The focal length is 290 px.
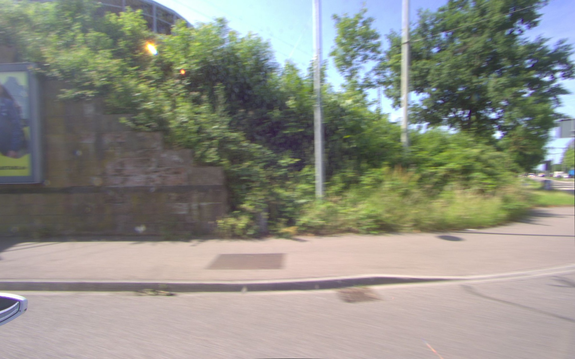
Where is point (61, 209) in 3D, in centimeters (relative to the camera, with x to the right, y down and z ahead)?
(-572, 60, 742)

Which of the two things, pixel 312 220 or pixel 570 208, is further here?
pixel 570 208

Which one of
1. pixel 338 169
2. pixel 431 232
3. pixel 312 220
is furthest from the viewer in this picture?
pixel 338 169

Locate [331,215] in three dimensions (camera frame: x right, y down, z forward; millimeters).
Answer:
(1096, 751, 7433)

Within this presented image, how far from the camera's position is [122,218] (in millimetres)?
7302

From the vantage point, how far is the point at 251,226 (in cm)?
711

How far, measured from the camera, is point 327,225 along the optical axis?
7146mm

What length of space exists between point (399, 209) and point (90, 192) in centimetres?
797

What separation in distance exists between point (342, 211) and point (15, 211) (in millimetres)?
8303

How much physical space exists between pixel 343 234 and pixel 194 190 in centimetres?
378

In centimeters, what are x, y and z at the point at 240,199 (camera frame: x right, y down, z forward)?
(-118, 36, 734)

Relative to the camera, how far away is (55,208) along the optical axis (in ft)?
24.3

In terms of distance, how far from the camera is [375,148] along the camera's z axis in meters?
11.0

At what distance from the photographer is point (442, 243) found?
653 centimetres

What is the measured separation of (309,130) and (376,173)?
8.39ft

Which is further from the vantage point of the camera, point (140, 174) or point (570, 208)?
point (570, 208)

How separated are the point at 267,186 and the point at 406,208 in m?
3.75

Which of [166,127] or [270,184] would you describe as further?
[270,184]

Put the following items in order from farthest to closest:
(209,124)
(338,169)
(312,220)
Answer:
(338,169), (209,124), (312,220)

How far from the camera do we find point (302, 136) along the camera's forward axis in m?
9.96

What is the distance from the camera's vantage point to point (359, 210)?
296 inches

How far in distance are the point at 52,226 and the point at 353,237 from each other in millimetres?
7493

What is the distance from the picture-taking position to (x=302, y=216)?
7640 millimetres
